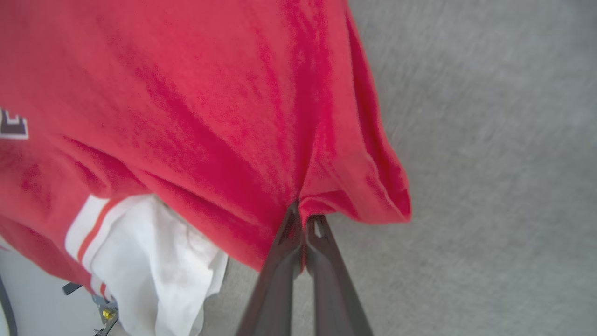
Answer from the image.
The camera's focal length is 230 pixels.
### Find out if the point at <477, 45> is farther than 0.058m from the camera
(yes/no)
Yes

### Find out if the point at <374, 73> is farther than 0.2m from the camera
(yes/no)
No

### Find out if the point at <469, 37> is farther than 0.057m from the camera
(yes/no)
Yes

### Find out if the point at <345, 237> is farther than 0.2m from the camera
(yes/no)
No

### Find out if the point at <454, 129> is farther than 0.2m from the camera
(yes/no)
No

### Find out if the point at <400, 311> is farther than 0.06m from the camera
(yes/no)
Yes

